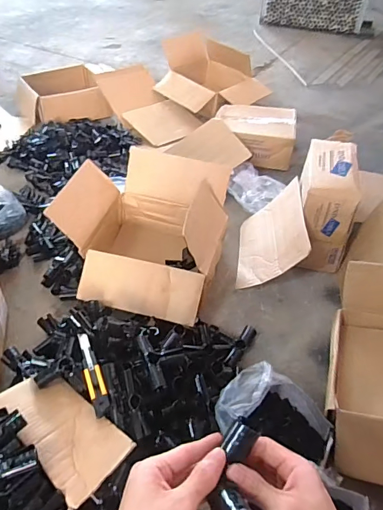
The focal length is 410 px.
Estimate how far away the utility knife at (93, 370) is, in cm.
82.5
